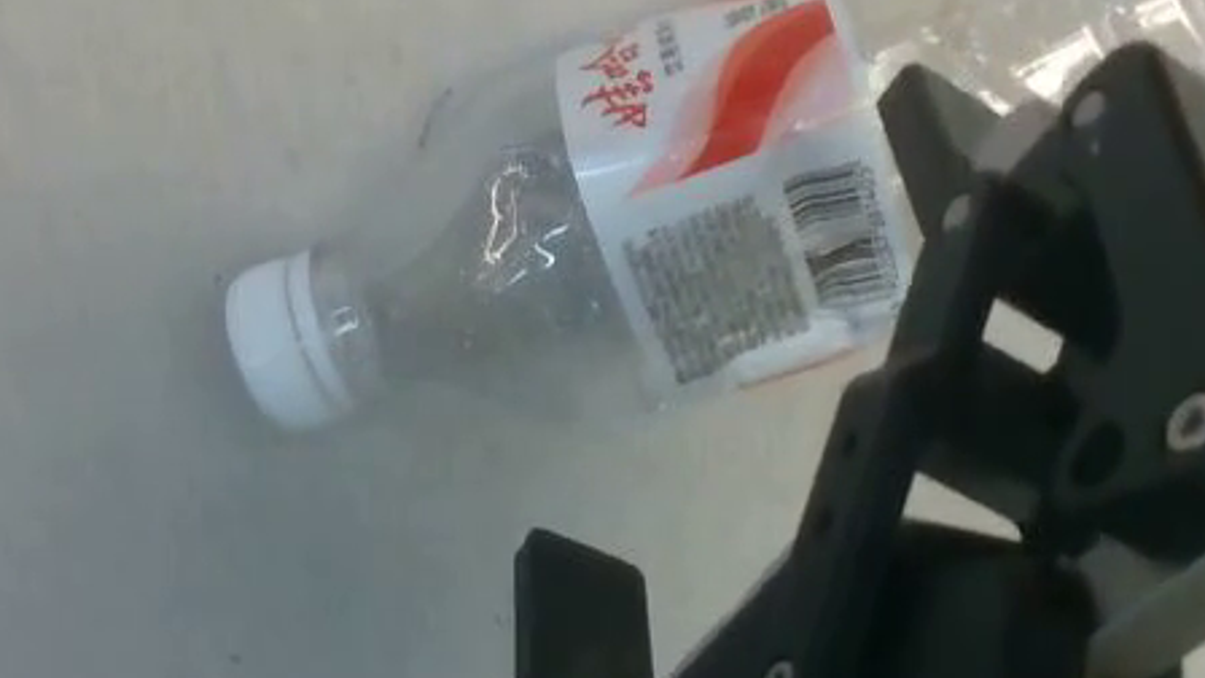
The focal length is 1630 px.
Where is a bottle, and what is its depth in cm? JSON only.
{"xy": [644, 221], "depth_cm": 26.4}
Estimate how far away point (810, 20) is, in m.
0.262
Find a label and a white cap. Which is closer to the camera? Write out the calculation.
Label: at (722, 125), depth: about 25.9 cm
White cap: at (281, 343), depth: about 29.6 cm
Comparison: 25.9 < 29.6
Answer: label
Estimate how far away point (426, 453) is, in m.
0.361
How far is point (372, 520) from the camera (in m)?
0.372
